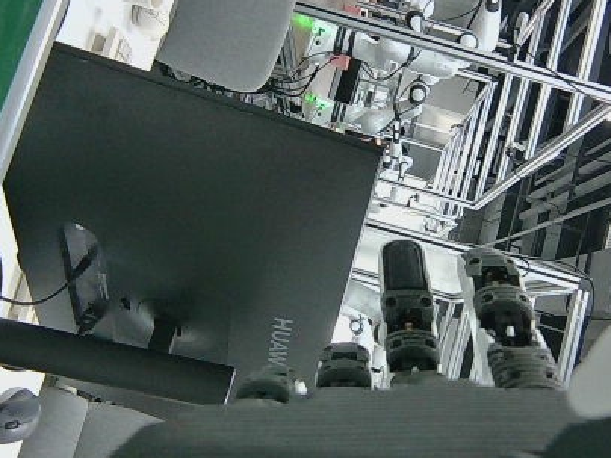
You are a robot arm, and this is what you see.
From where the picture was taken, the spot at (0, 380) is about 0.970 meters away.
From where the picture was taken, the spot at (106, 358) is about 0.618 meters away.
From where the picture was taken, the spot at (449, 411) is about 0.097 meters away.
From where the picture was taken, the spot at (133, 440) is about 0.103 meters away.
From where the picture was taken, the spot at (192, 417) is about 0.104 meters away.
